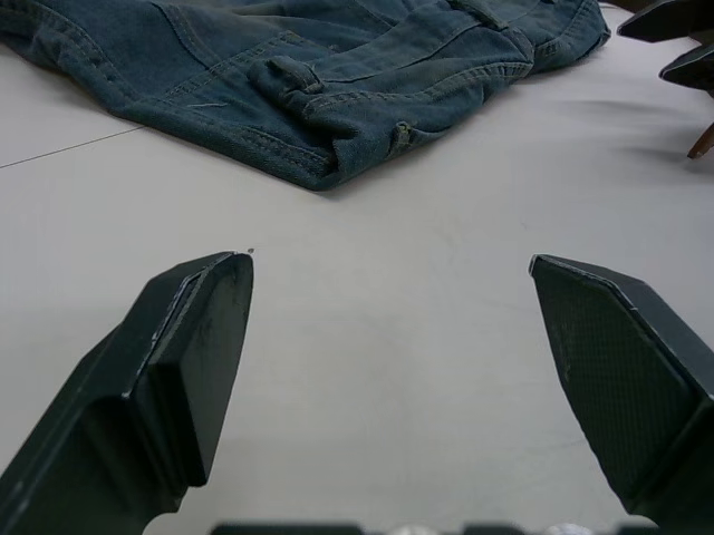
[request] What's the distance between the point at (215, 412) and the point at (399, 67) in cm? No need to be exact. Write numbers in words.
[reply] Thirty centimetres.
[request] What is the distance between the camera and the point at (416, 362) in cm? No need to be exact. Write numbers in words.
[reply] Fifteen centimetres.
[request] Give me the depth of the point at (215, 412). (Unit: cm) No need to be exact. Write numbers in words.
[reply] Seven centimetres.
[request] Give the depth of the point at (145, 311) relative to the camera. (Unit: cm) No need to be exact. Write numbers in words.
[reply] Seven centimetres.
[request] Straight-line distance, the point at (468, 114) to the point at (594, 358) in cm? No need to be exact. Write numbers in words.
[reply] Twenty-six centimetres.
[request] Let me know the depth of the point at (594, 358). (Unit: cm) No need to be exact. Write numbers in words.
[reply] Seven centimetres.
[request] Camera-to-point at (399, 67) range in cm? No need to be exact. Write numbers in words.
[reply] Thirty-one centimetres.
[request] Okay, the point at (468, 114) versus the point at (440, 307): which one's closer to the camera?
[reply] The point at (440, 307).
